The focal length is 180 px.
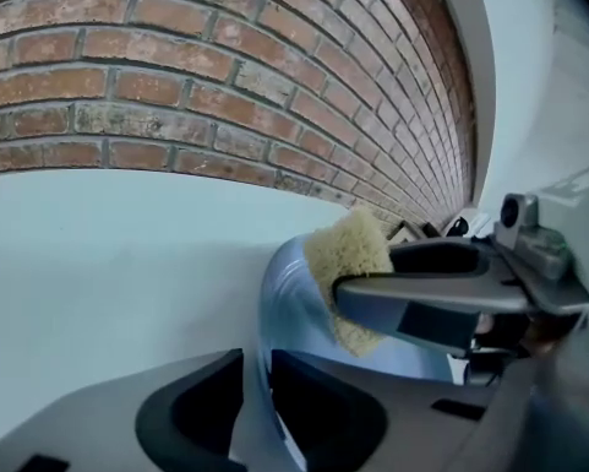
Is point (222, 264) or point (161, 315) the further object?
point (222, 264)

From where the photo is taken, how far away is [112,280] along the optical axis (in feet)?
0.29

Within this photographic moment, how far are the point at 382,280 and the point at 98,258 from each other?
195 millimetres

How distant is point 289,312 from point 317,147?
427 millimetres

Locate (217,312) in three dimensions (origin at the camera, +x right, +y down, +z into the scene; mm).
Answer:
(-57, 57, 123)

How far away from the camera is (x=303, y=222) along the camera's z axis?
1.011 ft

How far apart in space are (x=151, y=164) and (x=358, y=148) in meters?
0.53

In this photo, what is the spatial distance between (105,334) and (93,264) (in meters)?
0.06

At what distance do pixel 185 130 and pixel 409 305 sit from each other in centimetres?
37.8

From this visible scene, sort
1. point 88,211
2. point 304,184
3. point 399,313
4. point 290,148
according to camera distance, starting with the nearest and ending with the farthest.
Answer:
point 399,313 < point 88,211 < point 290,148 < point 304,184

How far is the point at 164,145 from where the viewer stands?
26.7 centimetres

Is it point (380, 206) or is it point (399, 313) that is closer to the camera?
point (399, 313)

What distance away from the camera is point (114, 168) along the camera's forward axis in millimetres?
231

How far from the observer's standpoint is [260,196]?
0.30 meters

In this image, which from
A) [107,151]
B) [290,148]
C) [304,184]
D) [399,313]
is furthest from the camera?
[304,184]

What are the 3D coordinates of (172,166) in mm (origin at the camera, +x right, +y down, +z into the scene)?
(-225, -141, 298)

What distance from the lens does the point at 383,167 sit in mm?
656

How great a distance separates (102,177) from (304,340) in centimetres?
28.3

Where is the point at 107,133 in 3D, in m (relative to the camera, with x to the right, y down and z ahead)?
(-0.288, -0.184, 0.191)

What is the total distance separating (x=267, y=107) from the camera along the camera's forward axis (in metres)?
0.33

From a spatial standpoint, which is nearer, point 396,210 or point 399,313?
point 399,313

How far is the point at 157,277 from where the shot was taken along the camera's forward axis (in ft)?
0.37

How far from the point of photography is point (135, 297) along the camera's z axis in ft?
0.30
